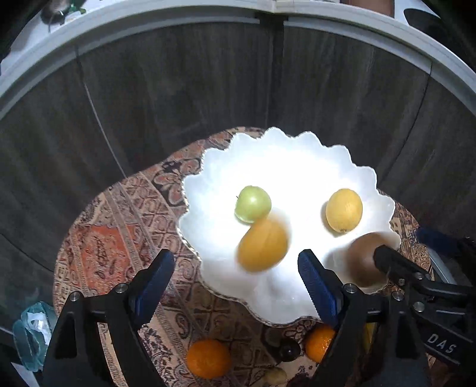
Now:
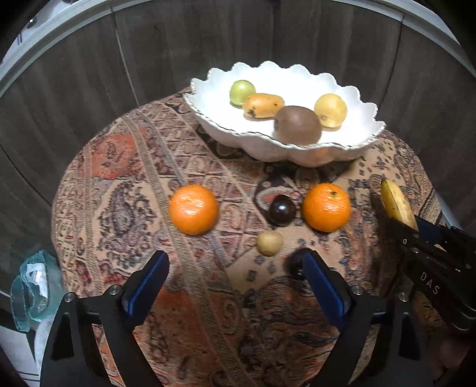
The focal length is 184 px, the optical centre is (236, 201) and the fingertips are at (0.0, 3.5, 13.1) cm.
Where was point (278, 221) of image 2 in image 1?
[283, 361]
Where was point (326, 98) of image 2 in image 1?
[342, 199]
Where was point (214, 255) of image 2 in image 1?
[230, 383]
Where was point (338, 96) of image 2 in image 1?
[355, 194]
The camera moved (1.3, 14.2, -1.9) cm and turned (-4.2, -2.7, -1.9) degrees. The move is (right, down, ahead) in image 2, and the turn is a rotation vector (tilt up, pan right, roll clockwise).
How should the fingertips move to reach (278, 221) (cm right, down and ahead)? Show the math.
Same point in image 1: (283, 361)
Lens distortion: too large to triangulate
Depth: about 16.3 cm
Right of the camera = (x - centre x) * depth / focal length = (278 - 236) * 16.3 / 184 = 3.7 cm
Down from the camera = (y - centre y) * depth / focal length = (221 - 201) * 16.3 / 184 = 1.8 cm
Offset = (right, down, depth) - fingertips = (3.7, 1.8, 16.3) - (0.0, 3.5, 13.1) = (3.7, -1.7, 3.2) cm
Between the fingers? no
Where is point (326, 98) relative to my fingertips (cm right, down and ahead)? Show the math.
Same point in image 1: (342, 199)
Lens distortion: too large to triangulate
Depth: about 21.4 cm
Right of the camera: about 13.3 cm
Down from the camera: about -15.1 cm
Offset = (right, down, depth) - fingertips = (13.3, -15.1, 21.4) - (0.0, 3.5, 13.1) = (13.3, -18.6, 8.3) cm
Between the fingers? no
